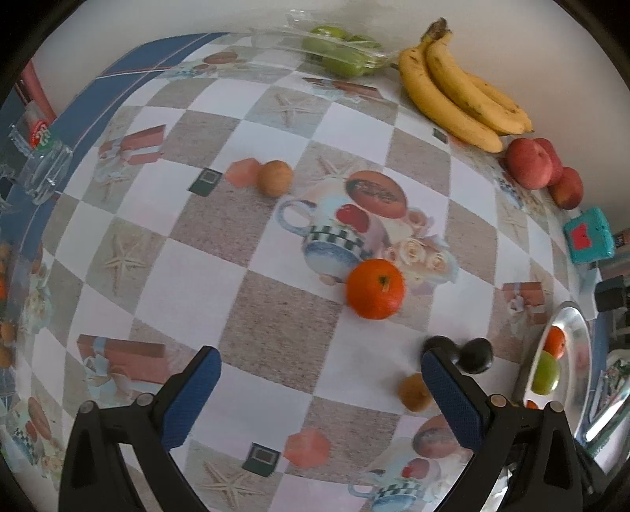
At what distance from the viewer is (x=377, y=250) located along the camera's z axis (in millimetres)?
171

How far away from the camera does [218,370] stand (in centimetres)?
10.1

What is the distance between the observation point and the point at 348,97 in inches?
8.12

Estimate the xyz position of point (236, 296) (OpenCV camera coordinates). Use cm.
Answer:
(-5.3, 1.2, 14.8)

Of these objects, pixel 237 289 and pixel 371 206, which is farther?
pixel 371 206

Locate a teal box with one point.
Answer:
(589, 235)

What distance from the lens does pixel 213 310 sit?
0.471 ft

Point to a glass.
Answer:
(39,166)

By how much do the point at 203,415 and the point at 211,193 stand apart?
157mm

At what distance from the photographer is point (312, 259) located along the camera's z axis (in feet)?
0.53

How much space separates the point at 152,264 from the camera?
0.469 ft

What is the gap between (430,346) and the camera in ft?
0.49

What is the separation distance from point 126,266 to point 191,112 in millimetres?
161

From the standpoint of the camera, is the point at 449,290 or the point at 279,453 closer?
the point at 279,453

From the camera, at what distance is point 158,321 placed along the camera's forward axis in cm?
13.5

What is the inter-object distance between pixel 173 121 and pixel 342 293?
0.755ft

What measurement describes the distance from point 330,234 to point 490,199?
0.626 ft

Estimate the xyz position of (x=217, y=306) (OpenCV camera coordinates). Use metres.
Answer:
(-0.065, 0.019, 0.145)

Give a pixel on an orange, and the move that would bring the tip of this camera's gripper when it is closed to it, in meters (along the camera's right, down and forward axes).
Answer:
[375, 288], offset (0.032, -0.028, 0.004)

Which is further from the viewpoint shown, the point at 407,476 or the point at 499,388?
the point at 499,388
